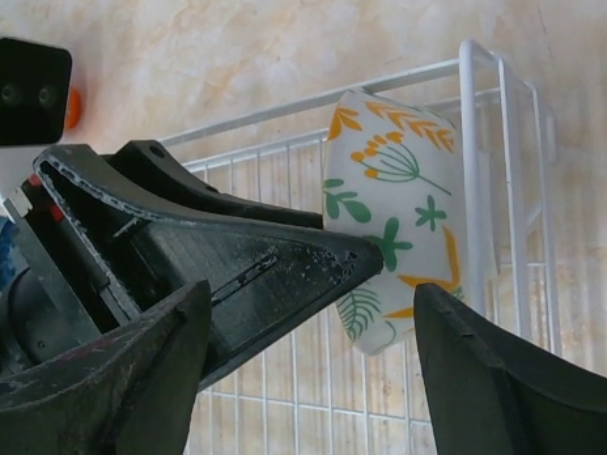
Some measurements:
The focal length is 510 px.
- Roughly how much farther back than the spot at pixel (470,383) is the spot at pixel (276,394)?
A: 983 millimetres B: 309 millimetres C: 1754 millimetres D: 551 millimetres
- B: 309 millimetres
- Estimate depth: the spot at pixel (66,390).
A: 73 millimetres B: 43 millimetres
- A: 73 millimetres
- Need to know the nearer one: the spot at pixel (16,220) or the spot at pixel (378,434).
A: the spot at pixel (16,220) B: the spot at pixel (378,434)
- A: the spot at pixel (16,220)
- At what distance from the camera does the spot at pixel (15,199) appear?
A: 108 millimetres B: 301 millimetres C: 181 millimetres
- C: 181 millimetres
